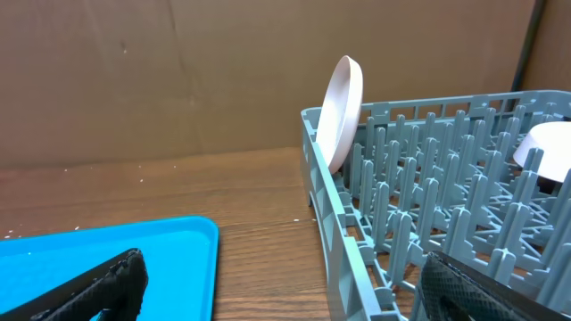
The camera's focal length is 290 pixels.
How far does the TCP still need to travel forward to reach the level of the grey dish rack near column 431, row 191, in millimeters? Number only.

189

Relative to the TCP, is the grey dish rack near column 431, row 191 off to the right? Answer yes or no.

Yes.

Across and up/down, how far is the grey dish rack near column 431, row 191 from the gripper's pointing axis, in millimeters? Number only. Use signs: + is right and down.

154, 84

